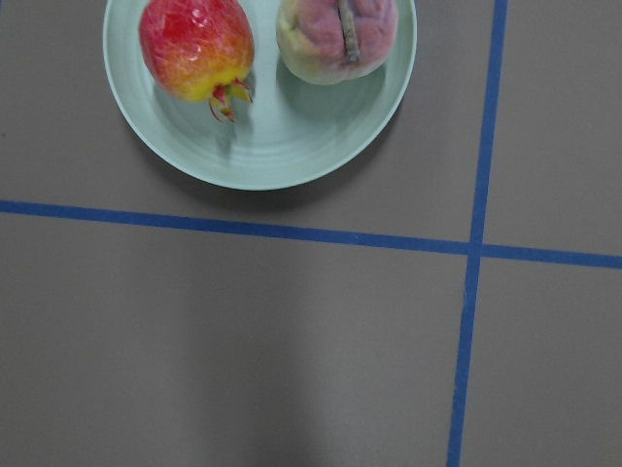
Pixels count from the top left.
- Camera-to-pixel (431, 332) range (centimeters)? Reply in plain English.
- The depth at pixel (431, 332) is 35.5 cm.
- Estimate depth: pixel (343, 17). [centimeters] Reply in plain English.
- The range from the camera to pixel (343, 17) is 26.8 cm.
- Estimate how far from the lens pixel (244, 130) is. [centimeters] Reply in plain English.
- The photo places pixel (244, 130) at a depth of 35.0 cm.
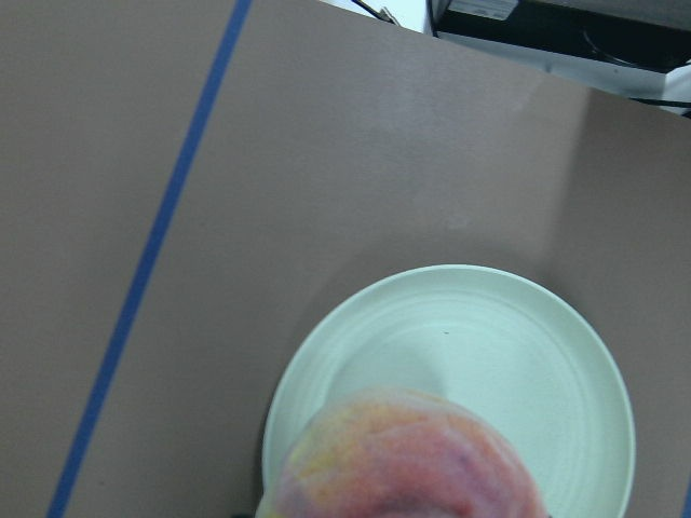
- Camera-to-pixel (96, 210) range (centimeters)? Reply in plain English.
- The depth at pixel (96, 210) is 32.9 cm.
- Estimate depth: pixel (561, 70). [centimeters] Reply in plain English.
- The range from the camera to pixel (561, 70) is 46.7 cm.
- Estimate how far from the lens pixel (290, 30) is. [centimeters] Reply in plain English.
- The photo places pixel (290, 30) at a depth of 34.6 cm.
